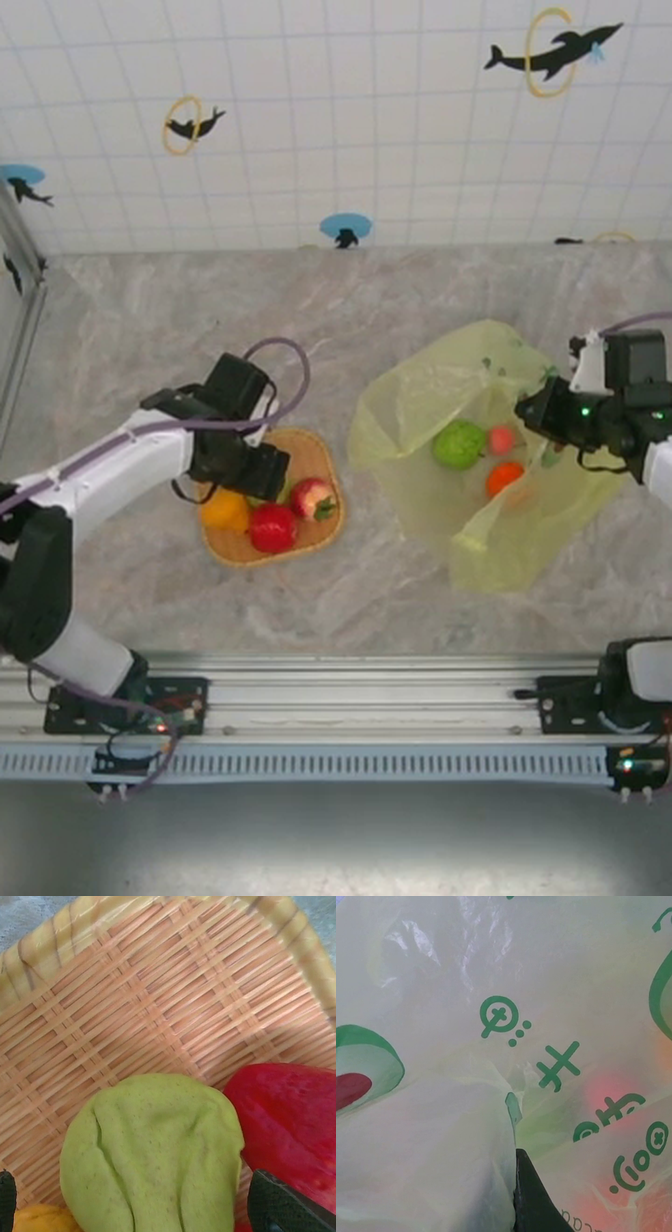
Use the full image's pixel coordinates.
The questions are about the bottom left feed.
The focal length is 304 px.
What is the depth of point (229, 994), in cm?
12.7
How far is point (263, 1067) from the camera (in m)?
0.120
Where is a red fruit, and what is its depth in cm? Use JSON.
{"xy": [314, 1127], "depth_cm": 9.8}
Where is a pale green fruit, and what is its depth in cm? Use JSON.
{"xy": [152, 1166], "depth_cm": 9.4}
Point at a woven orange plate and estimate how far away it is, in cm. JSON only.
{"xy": [114, 996], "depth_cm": 12.6}
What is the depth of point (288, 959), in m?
0.120
